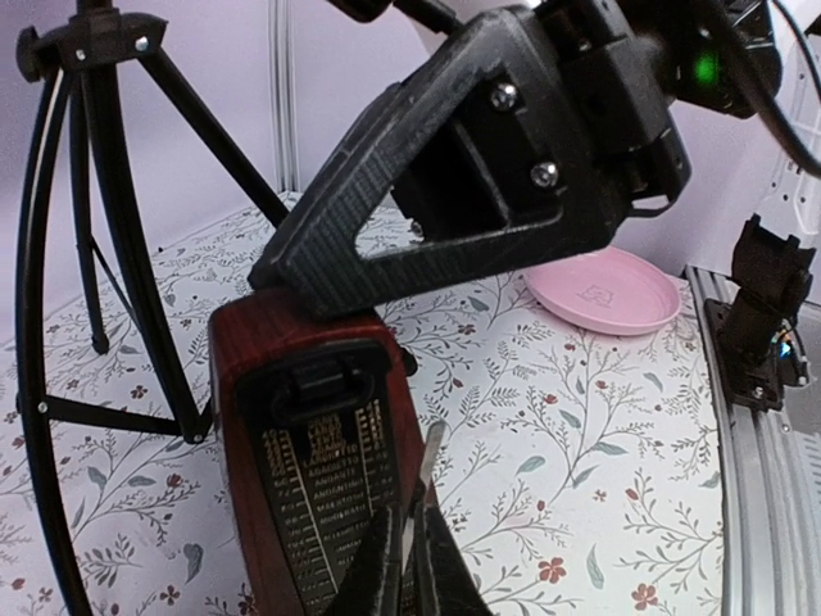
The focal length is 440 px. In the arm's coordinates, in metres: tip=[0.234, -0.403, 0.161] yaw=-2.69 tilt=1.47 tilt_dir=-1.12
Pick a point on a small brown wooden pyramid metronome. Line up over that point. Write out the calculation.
Small brown wooden pyramid metronome: at (317, 426)
Going straight down, the gripper lands: below the picture
Error right in the picture ≈ -0.021 m
Error up in the picture ≈ 0.008 m
Picture right, in the arm's axes = (cos(yaw), sin(yaw)) = (cos(-2.69), sin(-2.69)) = (-0.900, -0.436)
Picture up, in the arm's axes = (-sin(yaw), cos(yaw)) = (0.436, -0.900)
Move = error right · picture right + error up · picture up = -0.021 · (-0.900, -0.436) + 0.008 · (0.436, -0.900) = (0.022, 0.002) m
New position = tip + move = (0.234, -0.403) + (0.022, 0.002) = (0.256, -0.401) m
Distance to move = √(0.022² + 0.002²) = 0.022 m
Already lined up (within 0.02 m)? 0.022 ≥ 0.02, so no
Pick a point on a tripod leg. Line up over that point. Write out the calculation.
Tripod leg: at (163, 71)
Going straight down, the gripper lands: below the picture
Error right in the picture ≈ -0.124 m
Error up in the picture ≈ 0.149 m
Picture right, in the arm's axes = (cos(yaw), sin(yaw)) = (cos(-2.69), sin(-2.69)) = (-0.900, -0.436)
Picture up, in the arm's axes = (-sin(yaw), cos(yaw)) = (0.436, -0.900)
Move = error right · picture right + error up · picture up = -0.124 · (-0.900, -0.436) + 0.149 · (0.436, -0.900) = (0.177, -0.080) m
New position = tip + move = (0.234, -0.403) + (0.177, -0.080) = (0.411, -0.483) m
Distance to move = √(0.177² + (-0.080)²) = 0.194 m
Already lined up (within 0.02 m)? 0.194 ≥ 0.02, so no
